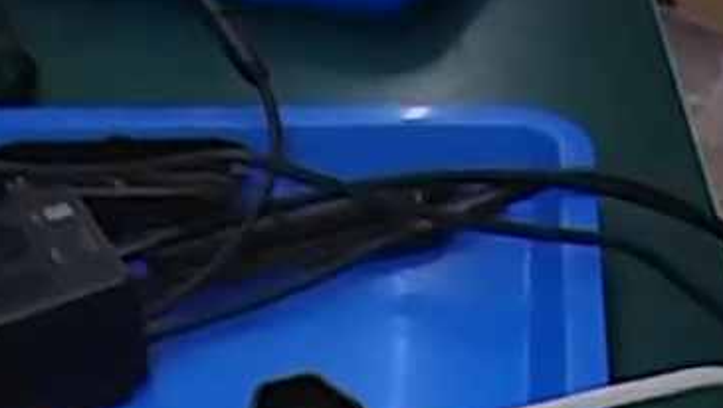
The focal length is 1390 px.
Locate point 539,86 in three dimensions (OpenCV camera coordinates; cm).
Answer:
(12.0, -7.9, 93.9)

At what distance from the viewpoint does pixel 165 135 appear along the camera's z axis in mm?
569

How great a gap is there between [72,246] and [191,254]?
6.7cm

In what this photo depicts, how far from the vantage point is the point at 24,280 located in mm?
453

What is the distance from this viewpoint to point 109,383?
470 mm

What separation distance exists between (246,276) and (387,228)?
0.056m

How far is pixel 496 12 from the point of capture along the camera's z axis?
34.07 inches

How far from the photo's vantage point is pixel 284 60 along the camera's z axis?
26.03 inches

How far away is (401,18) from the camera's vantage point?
734 mm

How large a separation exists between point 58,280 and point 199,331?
6.4 centimetres

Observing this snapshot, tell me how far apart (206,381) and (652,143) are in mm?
613

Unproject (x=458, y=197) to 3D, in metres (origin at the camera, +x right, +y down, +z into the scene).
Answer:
(0.036, -0.003, 0.520)

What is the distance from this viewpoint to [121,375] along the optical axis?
473 mm

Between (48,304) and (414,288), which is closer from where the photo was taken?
(48,304)

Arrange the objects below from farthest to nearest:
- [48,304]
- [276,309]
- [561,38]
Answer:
[561,38] → [276,309] → [48,304]

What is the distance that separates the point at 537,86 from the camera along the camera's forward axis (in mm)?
936

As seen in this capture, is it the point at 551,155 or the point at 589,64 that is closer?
the point at 551,155

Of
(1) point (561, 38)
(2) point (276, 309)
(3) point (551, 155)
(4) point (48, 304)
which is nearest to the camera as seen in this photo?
(4) point (48, 304)

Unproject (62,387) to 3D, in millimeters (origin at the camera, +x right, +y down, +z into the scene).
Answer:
(-99, 61, 461)

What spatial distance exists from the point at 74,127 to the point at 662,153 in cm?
58.0

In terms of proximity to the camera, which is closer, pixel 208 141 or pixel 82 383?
pixel 82 383

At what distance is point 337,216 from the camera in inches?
20.65

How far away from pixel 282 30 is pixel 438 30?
11.5 cm
